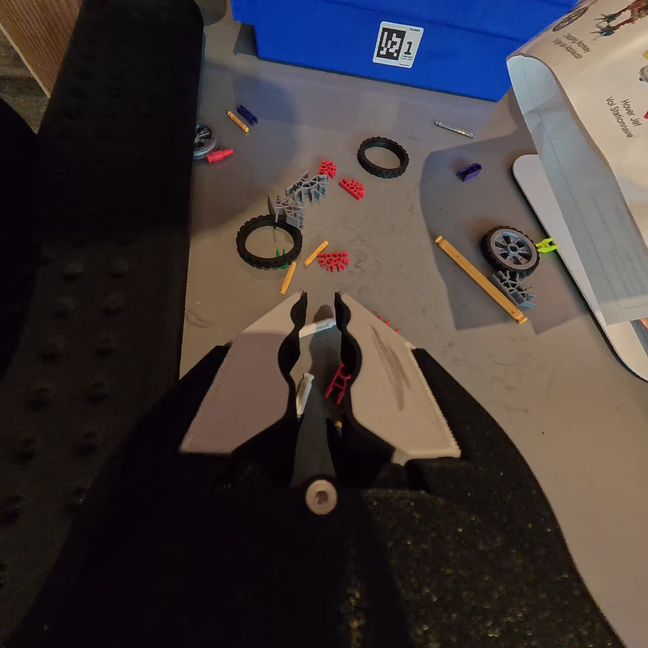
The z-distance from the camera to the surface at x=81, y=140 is 180 millimeters.
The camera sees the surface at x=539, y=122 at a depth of 181 millimeters.
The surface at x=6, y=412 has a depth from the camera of 119 millimeters.
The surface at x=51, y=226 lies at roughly 154 millimeters from the camera.
